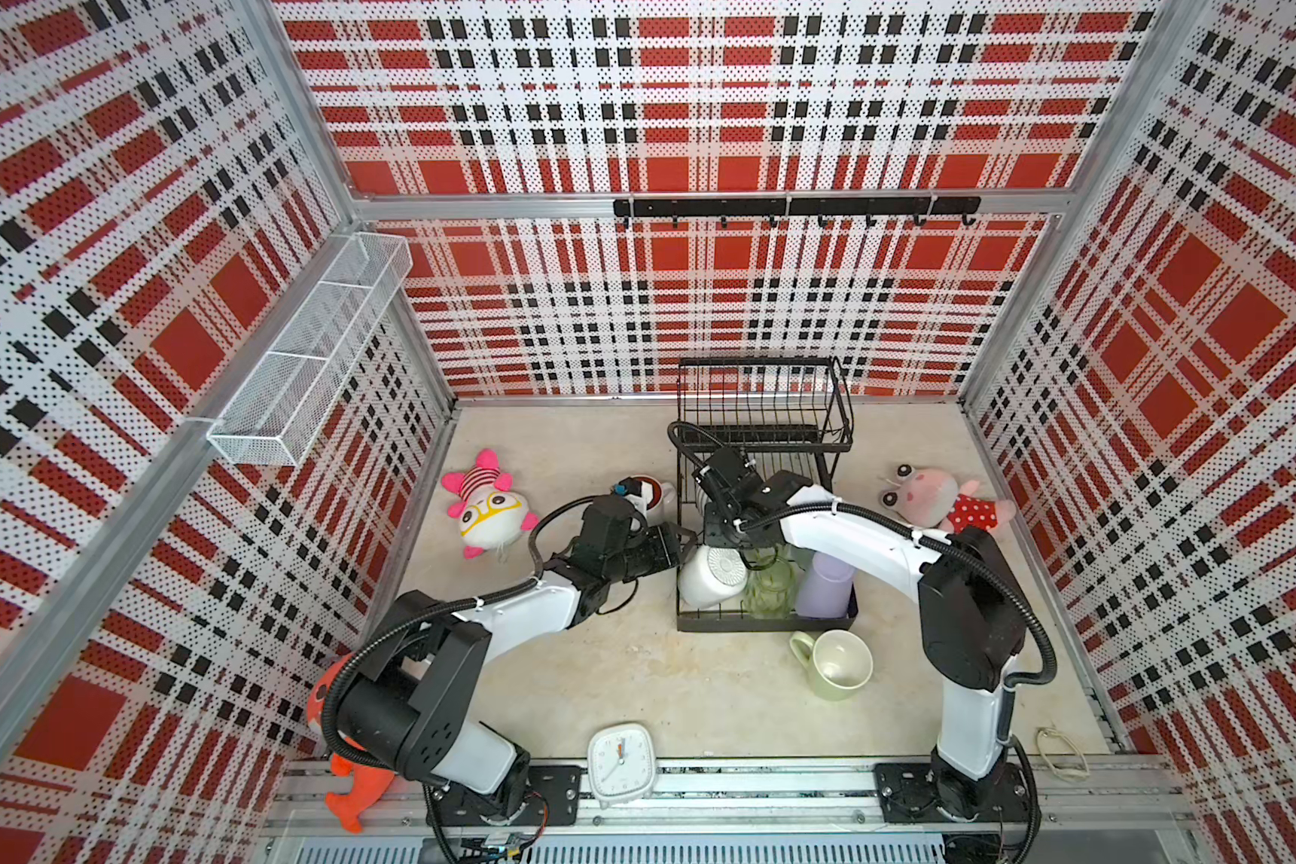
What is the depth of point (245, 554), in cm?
70.9
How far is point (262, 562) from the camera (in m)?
0.738
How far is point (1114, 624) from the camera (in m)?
0.865
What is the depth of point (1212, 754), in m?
0.705
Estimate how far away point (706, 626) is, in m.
0.902
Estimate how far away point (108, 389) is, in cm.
54.6
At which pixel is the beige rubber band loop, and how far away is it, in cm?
(1081, 774), 73.9 cm
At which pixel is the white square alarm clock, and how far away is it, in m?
(623, 764), 0.753 m
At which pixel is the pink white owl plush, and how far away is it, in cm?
(492, 517), 95.5 cm
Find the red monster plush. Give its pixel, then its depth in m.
(368, 785), 0.740 m
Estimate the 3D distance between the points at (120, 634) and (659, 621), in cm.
64.1
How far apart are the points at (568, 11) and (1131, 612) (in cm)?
117.0
